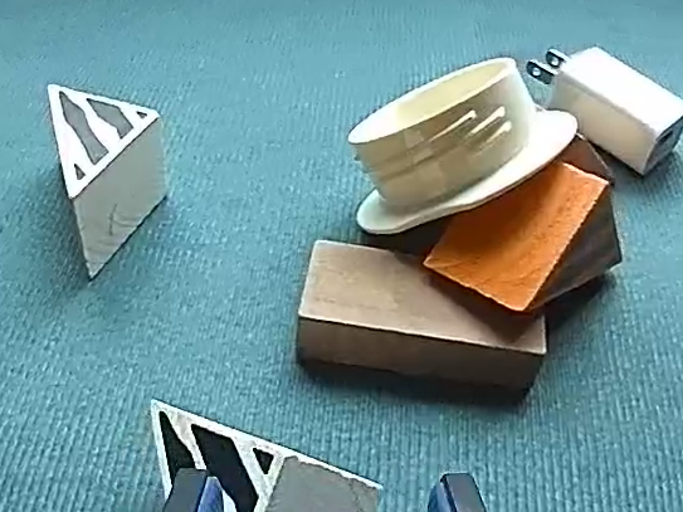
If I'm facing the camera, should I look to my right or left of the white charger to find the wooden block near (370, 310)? right
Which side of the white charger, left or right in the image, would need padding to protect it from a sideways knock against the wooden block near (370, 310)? left
